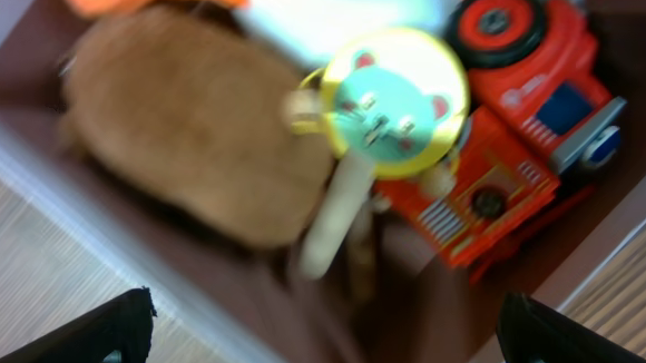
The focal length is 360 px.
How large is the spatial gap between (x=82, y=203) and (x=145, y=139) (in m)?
0.04

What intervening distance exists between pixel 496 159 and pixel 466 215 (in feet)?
0.07

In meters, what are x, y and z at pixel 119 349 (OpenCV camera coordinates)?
(-0.046, 0.038, 0.082)

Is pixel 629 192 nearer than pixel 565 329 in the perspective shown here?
No

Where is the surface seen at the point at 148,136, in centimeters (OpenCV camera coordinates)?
(-5.2, -1.3, 10.7)

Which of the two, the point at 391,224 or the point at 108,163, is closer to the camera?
the point at 108,163

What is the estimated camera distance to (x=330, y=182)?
135mm

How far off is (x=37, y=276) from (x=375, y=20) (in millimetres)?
229

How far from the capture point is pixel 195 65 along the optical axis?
0.11m

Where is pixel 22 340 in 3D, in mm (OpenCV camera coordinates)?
(-175, 93, 212)

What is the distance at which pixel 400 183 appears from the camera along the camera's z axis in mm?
135

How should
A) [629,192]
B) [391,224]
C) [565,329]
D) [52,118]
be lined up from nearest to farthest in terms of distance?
[565,329] → [629,192] → [52,118] → [391,224]

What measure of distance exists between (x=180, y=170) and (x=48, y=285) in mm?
162

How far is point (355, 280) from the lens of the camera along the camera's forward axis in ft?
0.64

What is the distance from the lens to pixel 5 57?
0.12 metres

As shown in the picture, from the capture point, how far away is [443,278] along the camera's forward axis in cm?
17.3

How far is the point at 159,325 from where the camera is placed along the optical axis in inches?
8.22

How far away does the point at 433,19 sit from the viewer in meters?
0.13

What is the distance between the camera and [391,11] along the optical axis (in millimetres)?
121

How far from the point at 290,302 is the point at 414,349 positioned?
58 millimetres

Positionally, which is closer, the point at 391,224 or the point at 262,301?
the point at 262,301

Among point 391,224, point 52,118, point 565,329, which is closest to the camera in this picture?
point 565,329

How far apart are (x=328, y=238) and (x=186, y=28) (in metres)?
0.09
